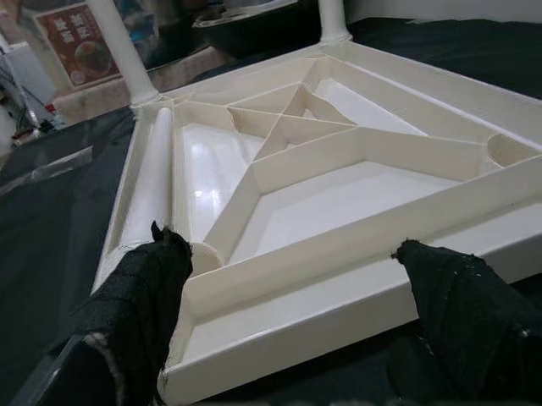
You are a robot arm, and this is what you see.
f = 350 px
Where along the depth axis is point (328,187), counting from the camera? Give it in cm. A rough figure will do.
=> 25
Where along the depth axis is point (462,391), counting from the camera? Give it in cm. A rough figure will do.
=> 7
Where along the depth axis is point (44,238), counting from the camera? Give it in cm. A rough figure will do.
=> 35
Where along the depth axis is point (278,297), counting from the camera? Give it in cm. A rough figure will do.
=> 18
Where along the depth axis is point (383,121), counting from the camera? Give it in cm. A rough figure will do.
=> 32
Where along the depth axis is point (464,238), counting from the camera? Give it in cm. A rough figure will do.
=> 17
